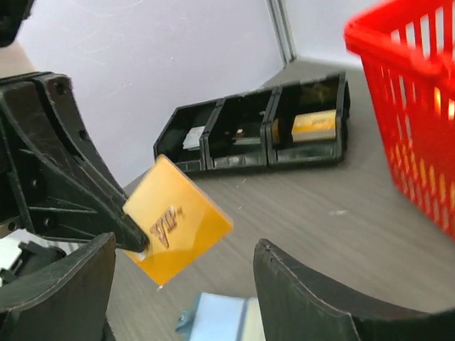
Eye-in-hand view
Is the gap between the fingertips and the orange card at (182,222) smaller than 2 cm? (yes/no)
No
